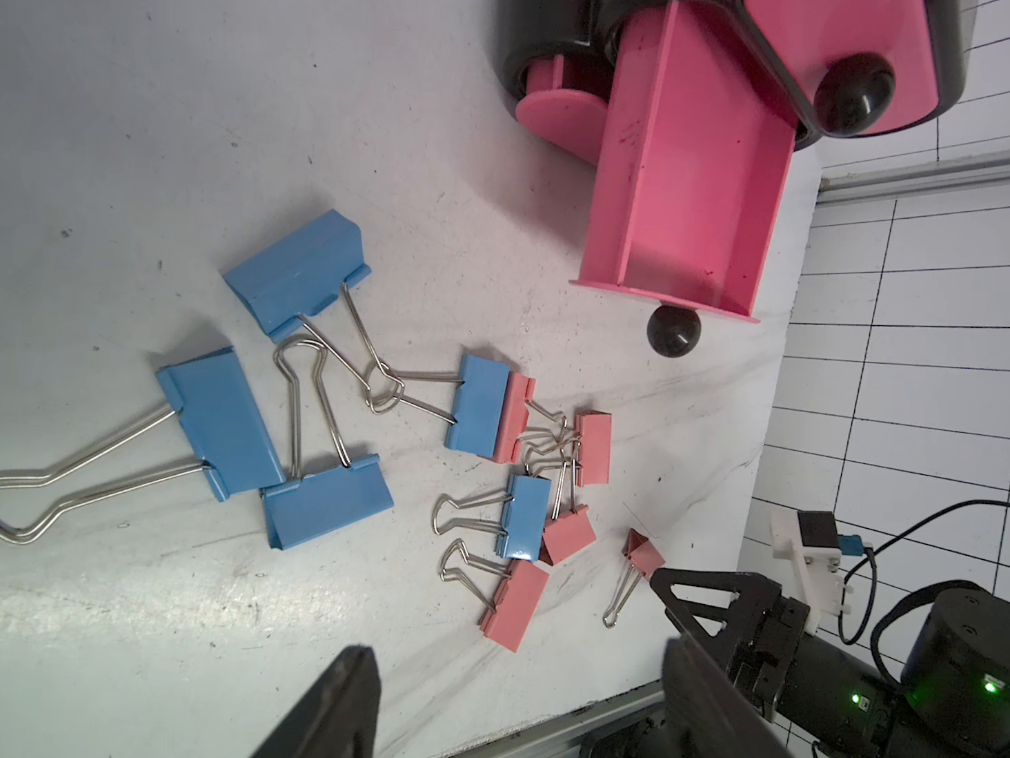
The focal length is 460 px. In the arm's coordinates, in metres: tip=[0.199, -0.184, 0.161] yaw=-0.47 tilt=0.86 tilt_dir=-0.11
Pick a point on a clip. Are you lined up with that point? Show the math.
Clip: pixel (205, 385)
Where the gripper would land if lowered vertically: (260, 488)
Error right in the image ~ -0.013 m
Error up in the image ~ 0.039 m
Image right, in the arm's axes = (cos(yaw), sin(yaw)) = (cos(-0.47), sin(-0.47)) = (0.892, -0.453)
Image up, in the arm's axes = (-sin(yaw), cos(yaw)) = (0.453, 0.892)
Move = error right * image right + error up * image up = -0.013 * (0.892, -0.453) + 0.039 * (0.453, 0.892) = (0.006, 0.041) m
Target = tip + move = (0.199, -0.184) + (0.006, 0.041) = (0.205, -0.143) m
Distance to move = sqrt(0.006**2 + 0.041**2) = 0.041 m
Lined up (within 0.02 m)? 0.041 >= 0.02, so no
